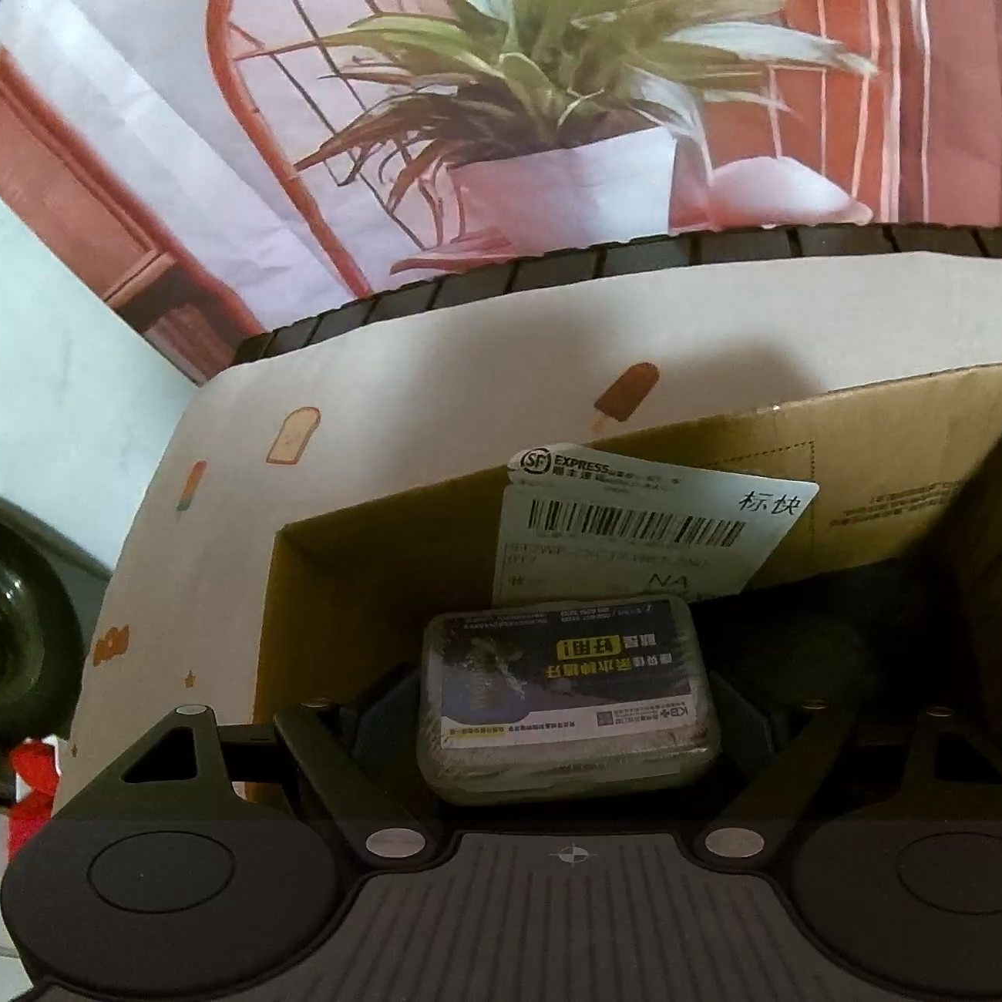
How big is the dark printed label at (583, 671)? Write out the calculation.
Real span ~ 5.7 cm
Endpoints: (441, 684), (686, 663)
Apparent span = sqrt((686 - 441)**2 + (684 - 663)**2) = 246 px
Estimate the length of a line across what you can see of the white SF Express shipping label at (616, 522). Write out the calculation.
Real span ~ 7.9 cm
Endpoints: (499, 525), (805, 519)
Apparent span = sqrt((805 - 499)**2 + (525 - 519)**2) = 306 px
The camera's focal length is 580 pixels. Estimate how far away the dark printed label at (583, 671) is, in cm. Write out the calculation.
Distance = focal length * real span / apparent span = 580 * 5.7 / 246 = 13.4 cm
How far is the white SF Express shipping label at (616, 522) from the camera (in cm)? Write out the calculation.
Distance = focal length * real span / apparent span = 580 * 7.9 / 306 = 15.0 cm
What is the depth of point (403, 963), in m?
0.039
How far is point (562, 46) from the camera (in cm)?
22.1
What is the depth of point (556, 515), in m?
0.139
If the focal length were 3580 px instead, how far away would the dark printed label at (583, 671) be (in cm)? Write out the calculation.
Distance = focal length * real span / apparent span = 3580 * 5.7 / 246 = 83.0 cm
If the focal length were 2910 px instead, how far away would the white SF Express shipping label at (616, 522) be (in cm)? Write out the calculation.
Distance = focal length * real span / apparent span = 2910 * 7.9 / 306 = 75.1 cm
